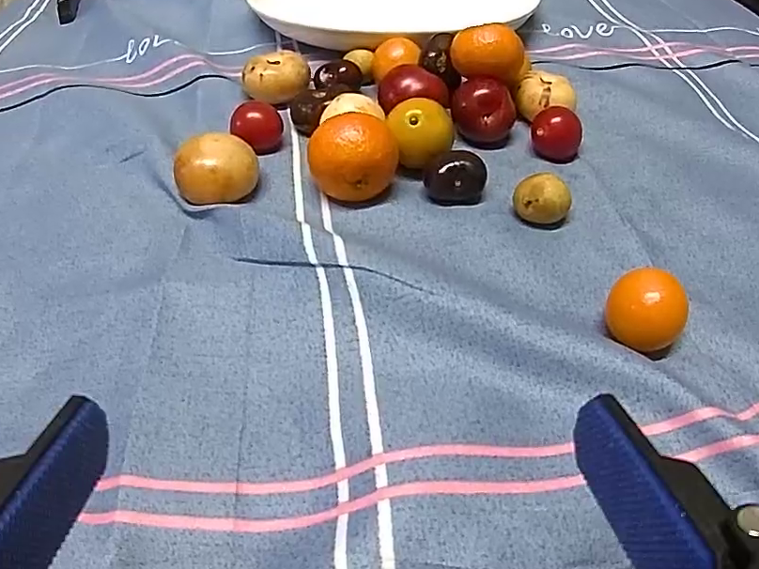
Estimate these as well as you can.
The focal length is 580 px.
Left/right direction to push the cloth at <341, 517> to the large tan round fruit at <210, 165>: left.
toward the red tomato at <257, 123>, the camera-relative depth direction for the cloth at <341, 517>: farther
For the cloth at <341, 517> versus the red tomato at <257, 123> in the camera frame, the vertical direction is down.
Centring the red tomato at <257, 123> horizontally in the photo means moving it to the right.
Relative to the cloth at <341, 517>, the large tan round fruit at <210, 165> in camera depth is farther.
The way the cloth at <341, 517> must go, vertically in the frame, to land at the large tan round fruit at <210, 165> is up.
